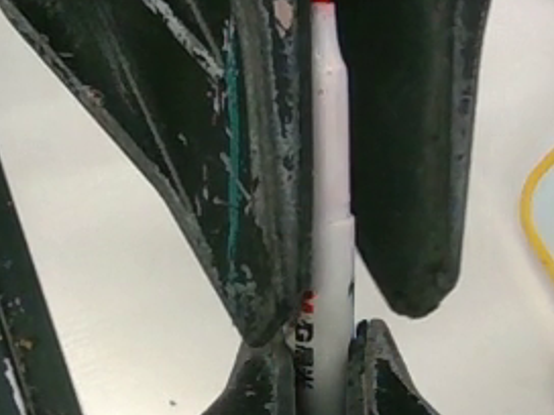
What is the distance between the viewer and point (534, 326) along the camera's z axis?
423 millimetres

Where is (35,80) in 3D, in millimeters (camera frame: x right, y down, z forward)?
(-140, -74, 530)

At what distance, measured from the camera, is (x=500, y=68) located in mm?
510

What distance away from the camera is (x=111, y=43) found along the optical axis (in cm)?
14.3

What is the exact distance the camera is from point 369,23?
0.436 ft

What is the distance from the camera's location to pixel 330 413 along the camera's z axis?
104 millimetres

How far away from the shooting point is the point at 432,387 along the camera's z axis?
41.1 cm

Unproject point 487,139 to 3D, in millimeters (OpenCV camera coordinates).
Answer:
(118, -38, 484)

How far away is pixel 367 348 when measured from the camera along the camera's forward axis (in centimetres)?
12.4

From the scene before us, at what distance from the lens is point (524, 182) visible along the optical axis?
46.7 centimetres

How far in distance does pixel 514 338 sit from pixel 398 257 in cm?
30.7

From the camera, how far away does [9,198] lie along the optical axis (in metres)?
0.490

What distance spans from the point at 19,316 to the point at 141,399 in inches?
3.17

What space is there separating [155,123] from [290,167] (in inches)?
1.32

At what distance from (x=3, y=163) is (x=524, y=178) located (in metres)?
0.287

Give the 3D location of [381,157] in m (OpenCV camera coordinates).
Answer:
(0.016, -0.007, 0.134)
